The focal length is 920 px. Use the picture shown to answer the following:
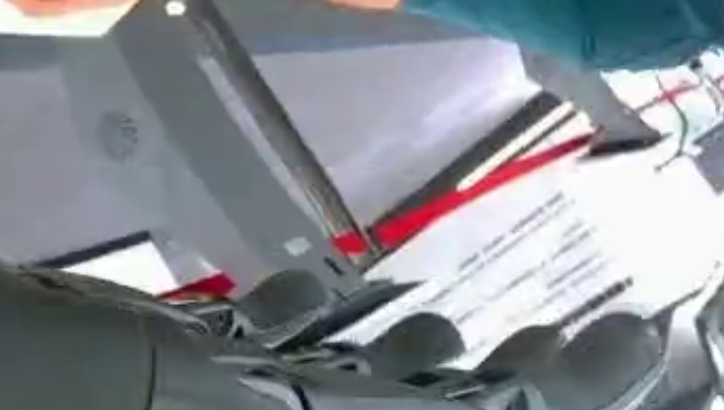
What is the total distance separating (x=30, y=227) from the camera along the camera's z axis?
3152 millimetres

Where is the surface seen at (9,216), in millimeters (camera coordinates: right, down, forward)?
(-1102, 28, 2994)

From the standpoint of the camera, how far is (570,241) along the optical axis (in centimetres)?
583.9

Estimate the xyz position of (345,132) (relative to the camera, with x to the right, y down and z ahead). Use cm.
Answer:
(-7.0, -34.2, 422.5)

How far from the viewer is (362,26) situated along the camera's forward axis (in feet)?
11.10

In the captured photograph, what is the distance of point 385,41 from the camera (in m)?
3.62

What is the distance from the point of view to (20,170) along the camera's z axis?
2741 mm

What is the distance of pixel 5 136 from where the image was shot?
2521mm

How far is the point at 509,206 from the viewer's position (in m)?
5.96

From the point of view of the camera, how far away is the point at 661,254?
5623mm

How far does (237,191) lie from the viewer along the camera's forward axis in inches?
63.61
